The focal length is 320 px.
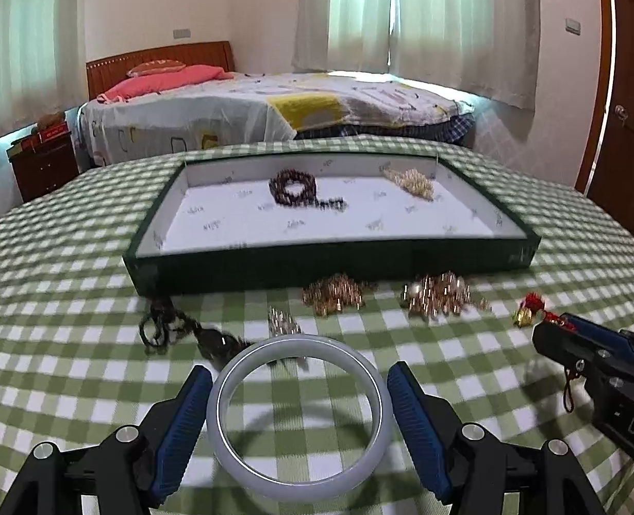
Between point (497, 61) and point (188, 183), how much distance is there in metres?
1.738

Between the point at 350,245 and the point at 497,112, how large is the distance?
5.915 feet

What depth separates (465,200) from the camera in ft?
1.126

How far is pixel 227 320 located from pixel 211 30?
3127mm

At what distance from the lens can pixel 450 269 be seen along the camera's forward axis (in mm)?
229

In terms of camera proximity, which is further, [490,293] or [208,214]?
[208,214]

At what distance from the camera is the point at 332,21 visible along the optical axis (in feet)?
5.536

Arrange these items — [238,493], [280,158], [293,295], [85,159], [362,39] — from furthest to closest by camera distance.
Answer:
1. [85,159]
2. [362,39]
3. [280,158]
4. [293,295]
5. [238,493]

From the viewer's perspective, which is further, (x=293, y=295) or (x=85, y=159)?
(x=85, y=159)

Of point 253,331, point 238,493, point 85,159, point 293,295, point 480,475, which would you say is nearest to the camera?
point 480,475

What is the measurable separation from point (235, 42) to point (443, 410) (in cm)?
321.4

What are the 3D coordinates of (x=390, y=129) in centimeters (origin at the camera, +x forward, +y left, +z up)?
(97.0, -24.6, 42.8)

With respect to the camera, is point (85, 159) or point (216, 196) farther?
point (85, 159)

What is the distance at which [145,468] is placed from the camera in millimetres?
57

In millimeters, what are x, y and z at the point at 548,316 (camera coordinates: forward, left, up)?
(153, -143, -31)

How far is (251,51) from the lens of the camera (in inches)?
92.79

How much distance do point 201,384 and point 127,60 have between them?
271.8 cm

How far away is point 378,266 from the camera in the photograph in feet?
0.709

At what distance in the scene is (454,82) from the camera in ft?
4.687

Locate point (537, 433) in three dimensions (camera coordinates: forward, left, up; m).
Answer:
(0.121, -0.123, -0.091)

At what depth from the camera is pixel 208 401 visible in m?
0.102

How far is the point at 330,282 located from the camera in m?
0.208

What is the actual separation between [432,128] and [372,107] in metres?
0.497
